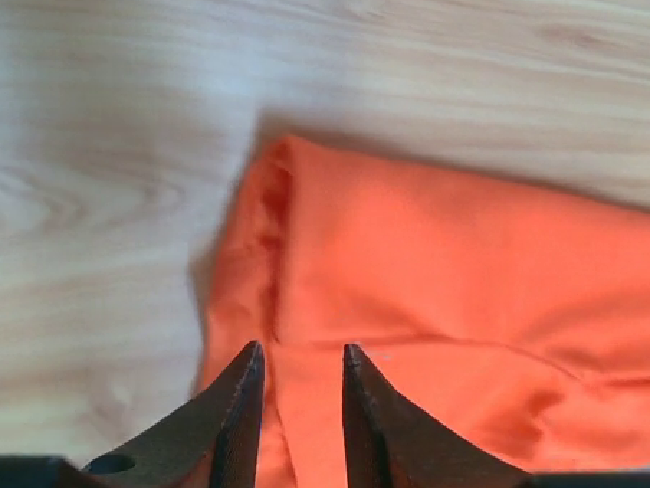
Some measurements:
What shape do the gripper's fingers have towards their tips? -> Tapered and pointed.
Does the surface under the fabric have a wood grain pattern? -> Yes, it does.
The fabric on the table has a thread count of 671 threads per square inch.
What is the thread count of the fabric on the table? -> The fabric's thread count is 671 threads per square inch.
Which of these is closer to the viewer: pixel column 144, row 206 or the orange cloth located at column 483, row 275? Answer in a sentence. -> Pixel column 144, row 206 sits closer.
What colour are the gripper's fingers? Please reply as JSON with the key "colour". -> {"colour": "black"}
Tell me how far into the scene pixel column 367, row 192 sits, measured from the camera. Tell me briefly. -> Roughly 19.0 cm from the viewpoint.
